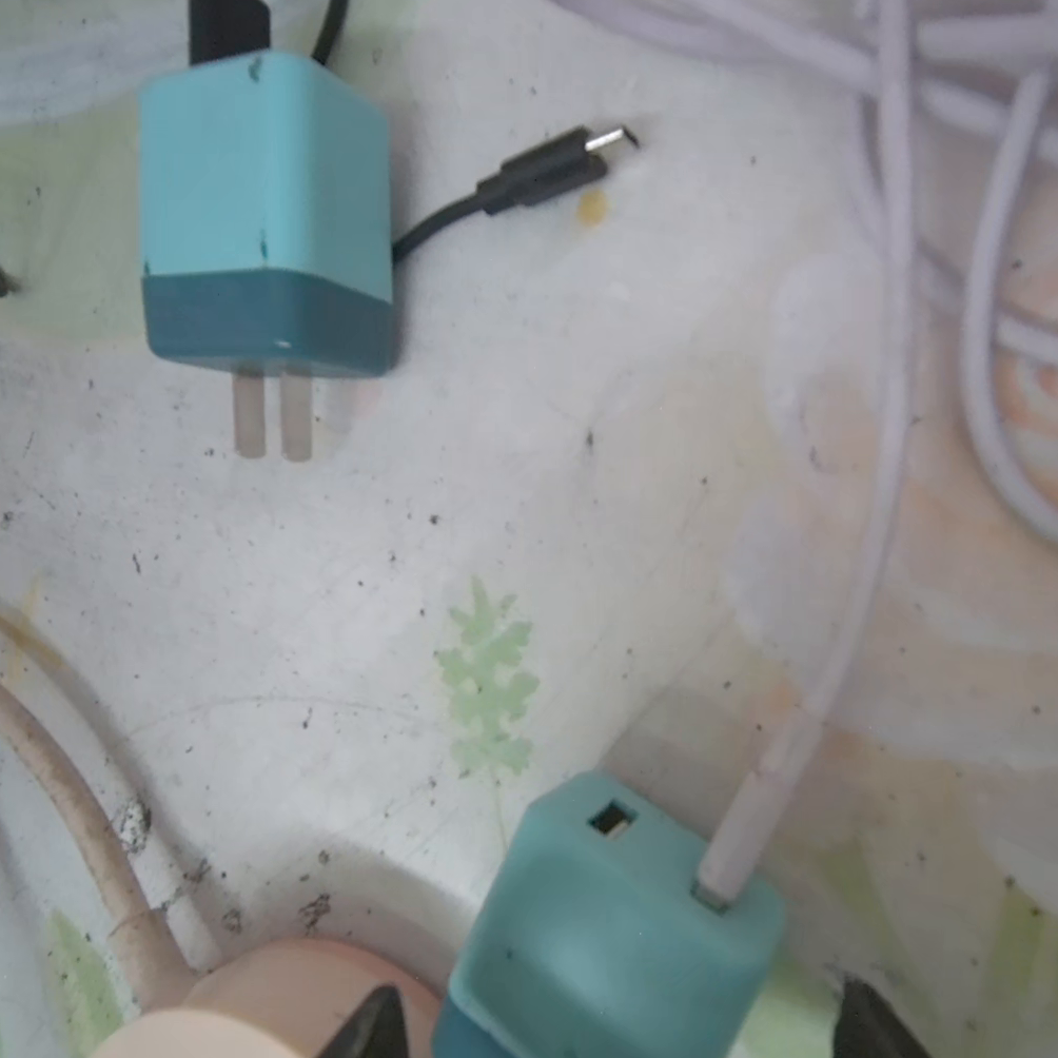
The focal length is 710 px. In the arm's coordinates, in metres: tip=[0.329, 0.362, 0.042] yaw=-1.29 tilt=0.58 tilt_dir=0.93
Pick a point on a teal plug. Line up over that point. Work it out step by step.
Teal plug: at (608, 980)
Spot straight below the gripper: (638, 997)
Gap right in the picture ≈ -0.005 m
Gap up in the picture ≈ 0.001 m
Picture right, in the arm's axes = (cos(yaw), sin(yaw)) = (cos(-1.29), sin(-1.29)) = (0.277, -0.961)
Picture up, in the arm's axes = (-sin(yaw), cos(yaw)) = (0.961, 0.277)
Move = gap right × picture right + gap up × picture up = -0.005 × (0.277, -0.961) + 0.001 × (0.961, 0.277) = (0.000, 0.005) m
New position = tip + move = (0.329, 0.362) + (0.000, 0.005) = (0.329, 0.367) m
Length of the move = √(0.000² + 0.005²) = 0.005 m
Lined up already (within 0.02 m)? 0.005 < 0.02, so yes
